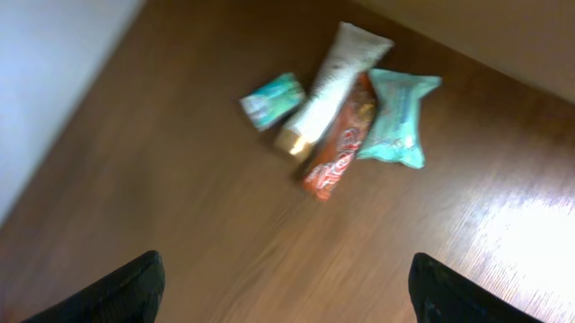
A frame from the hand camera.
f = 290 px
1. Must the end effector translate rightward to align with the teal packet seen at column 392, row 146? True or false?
True
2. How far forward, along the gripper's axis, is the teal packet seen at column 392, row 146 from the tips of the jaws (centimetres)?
Approx. 28.6 cm
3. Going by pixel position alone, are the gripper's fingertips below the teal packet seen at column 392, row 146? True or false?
True
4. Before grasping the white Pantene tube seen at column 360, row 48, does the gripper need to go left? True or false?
False
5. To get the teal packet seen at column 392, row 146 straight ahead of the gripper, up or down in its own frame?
Down
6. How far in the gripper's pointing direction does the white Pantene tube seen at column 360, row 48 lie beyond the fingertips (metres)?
Approx. 0.365 m
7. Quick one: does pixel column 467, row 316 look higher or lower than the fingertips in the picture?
Lower
